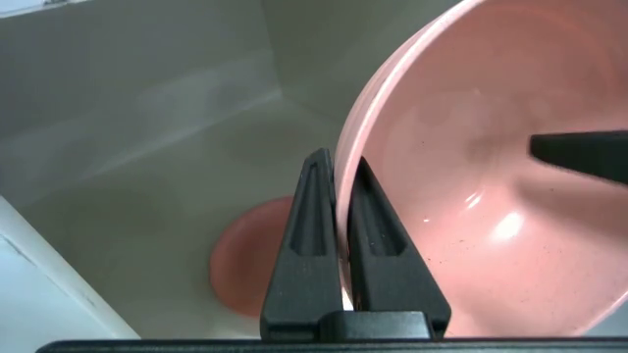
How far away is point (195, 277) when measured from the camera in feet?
1.211

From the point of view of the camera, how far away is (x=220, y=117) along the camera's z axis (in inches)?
25.76

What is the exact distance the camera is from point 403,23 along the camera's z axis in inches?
14.57

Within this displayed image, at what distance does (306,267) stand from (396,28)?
38.3 centimetres

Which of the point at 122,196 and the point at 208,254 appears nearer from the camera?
the point at 208,254

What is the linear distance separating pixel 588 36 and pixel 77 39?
567 millimetres

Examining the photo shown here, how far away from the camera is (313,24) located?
513mm

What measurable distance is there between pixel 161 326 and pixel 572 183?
14.22 inches

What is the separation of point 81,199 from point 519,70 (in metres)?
0.616

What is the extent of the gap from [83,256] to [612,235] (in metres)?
0.525

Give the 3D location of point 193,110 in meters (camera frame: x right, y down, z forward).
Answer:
(-0.230, -0.138, 0.614)

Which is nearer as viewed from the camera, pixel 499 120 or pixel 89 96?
pixel 499 120

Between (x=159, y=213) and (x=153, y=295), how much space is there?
0.153 metres

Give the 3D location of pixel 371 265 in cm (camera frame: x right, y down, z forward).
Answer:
(1.4, 2.0, 7.5)

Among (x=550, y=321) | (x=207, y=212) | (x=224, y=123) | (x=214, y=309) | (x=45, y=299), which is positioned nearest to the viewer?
(x=45, y=299)

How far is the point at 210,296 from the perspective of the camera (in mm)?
344

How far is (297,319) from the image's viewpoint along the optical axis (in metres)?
0.063

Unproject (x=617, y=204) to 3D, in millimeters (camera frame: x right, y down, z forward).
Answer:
(137, 10, 141)

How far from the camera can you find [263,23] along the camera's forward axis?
60.7cm

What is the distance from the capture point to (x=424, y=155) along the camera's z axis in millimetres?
156

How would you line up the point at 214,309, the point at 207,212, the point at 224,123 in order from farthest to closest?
1. the point at 224,123
2. the point at 207,212
3. the point at 214,309

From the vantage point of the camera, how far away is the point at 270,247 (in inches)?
14.98

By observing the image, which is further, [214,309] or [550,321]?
[214,309]
